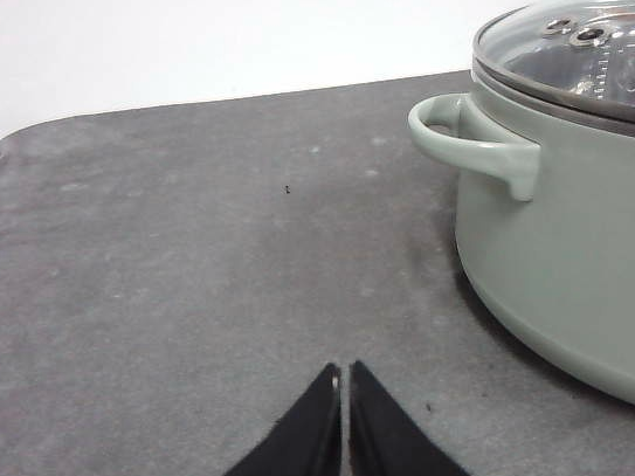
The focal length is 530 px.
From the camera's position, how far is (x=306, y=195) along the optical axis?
0.464 m

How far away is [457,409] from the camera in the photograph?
25.3cm

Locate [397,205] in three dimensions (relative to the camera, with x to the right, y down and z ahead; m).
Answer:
(0.065, -0.027, 0.432)

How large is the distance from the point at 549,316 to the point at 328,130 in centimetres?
40.8

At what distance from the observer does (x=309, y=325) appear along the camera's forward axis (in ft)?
1.048

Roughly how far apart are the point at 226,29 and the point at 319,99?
144mm

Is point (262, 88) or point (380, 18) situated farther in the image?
point (262, 88)

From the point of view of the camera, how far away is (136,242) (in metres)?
0.429

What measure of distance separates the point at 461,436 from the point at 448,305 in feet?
0.309

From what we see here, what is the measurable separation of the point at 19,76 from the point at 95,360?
0.543m

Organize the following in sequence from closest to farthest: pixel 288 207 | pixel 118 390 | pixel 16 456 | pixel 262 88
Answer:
pixel 16 456
pixel 118 390
pixel 288 207
pixel 262 88

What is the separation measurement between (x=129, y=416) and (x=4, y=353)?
11.0 cm

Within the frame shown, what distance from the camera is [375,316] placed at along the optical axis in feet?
1.046

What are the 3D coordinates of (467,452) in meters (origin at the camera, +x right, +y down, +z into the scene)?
(0.067, 0.096, 0.233)

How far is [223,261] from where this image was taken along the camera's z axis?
39.2cm

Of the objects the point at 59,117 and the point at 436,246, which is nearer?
the point at 436,246

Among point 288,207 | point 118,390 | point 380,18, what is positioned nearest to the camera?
point 118,390

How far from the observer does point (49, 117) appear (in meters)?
0.742

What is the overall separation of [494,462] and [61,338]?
0.860 feet

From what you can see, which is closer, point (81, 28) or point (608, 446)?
point (608, 446)

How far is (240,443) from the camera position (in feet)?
0.835

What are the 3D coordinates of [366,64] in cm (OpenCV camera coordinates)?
(6.6, -23.1, 71.2)

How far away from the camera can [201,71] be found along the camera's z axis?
2.343 ft
